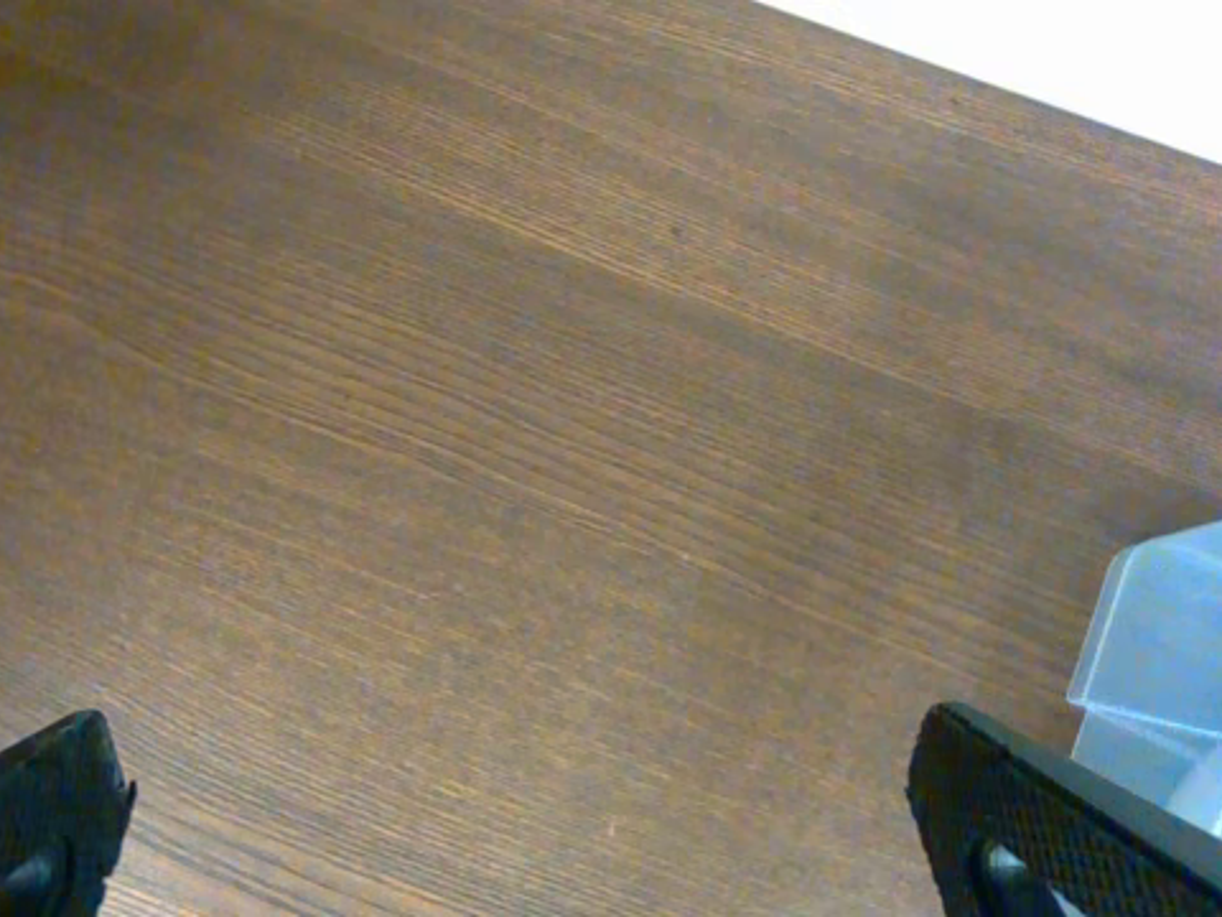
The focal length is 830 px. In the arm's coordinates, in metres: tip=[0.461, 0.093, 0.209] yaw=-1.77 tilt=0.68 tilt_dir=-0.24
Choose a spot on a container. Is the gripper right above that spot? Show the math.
Container: pixel (1205, 676)
Where the gripper would land: (509, 683)
Error right in the picture ≈ 0.260 m
Error up in the picture ≈ 0.002 m
Picture right, in the arm's axes = (cos(yaw), sin(yaw)) = (cos(-1.77), sin(-1.77)) = (-0.198, -0.980)
Picture up, in the arm's axes = (-sin(yaw), cos(yaw)) = (0.980, -0.198)
Move = error right × picture right + error up × picture up = 0.260 × (-0.198, -0.980) + 0.002 × (0.980, -0.198) = (-0.050, -0.255) m
Target = tip + move = (0.461, 0.093) + (-0.050, -0.255) = (0.411, -0.162) m
Distance to move = √((-0.050)² + (-0.255)²) = 0.260 m
Lined up (within 0.02 m)? 0.260 ≥ 0.02, so no
